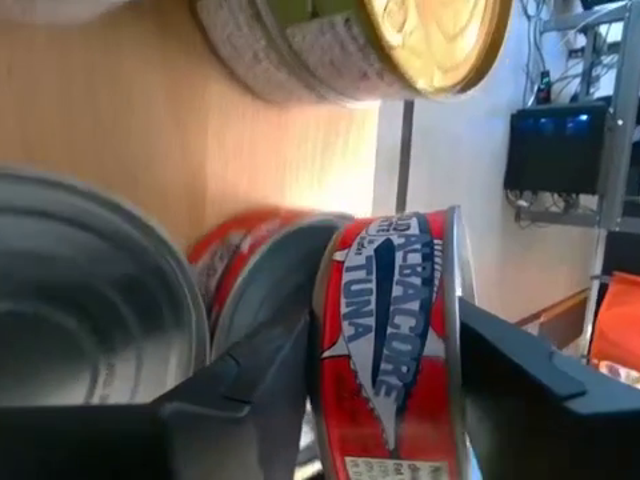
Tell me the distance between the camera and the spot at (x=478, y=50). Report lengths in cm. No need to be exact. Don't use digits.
thirteen centimetres
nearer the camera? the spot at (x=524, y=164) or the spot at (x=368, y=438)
the spot at (x=368, y=438)
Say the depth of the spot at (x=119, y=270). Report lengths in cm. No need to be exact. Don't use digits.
twelve centimetres
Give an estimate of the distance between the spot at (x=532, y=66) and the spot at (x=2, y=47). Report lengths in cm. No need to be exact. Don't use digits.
two hundred ninety centimetres
